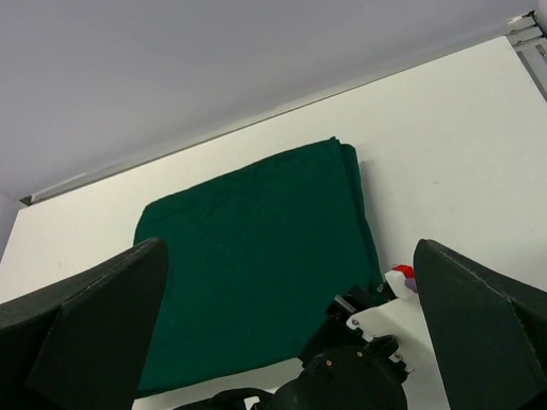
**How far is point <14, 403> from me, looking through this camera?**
7.2 centimeters from the camera.

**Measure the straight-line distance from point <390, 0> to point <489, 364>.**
Just about 66.9 centimeters.

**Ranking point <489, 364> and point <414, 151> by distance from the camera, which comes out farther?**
I think point <414, 151>.

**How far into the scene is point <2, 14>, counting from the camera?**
About 63.8 centimeters from the camera.

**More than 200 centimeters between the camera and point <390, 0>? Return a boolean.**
False

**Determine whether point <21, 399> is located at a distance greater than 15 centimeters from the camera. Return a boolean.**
False

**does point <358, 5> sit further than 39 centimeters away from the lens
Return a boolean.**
True

